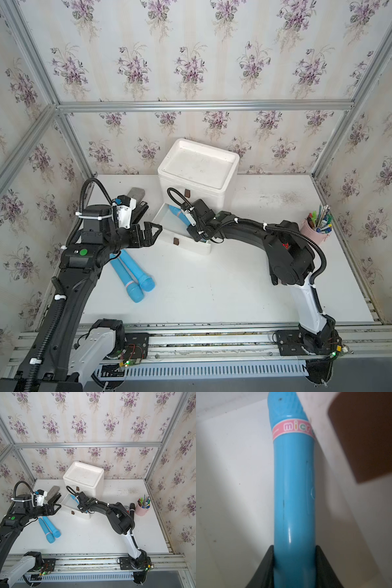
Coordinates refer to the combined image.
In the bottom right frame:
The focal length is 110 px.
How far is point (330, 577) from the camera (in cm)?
6.2
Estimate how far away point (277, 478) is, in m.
0.08
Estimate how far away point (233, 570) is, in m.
0.12
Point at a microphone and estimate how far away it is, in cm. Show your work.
Position in the image: (294, 493)
Endpoints: (274, 490), (314, 489)
Size in pixels = √((314 - 274)² + (490 - 489)²) = 40 px
Physical size ≈ 3.0 cm
Distance = focal length · physical size / size in pixels = 110 · 3.0 / 40 = 8.2 cm
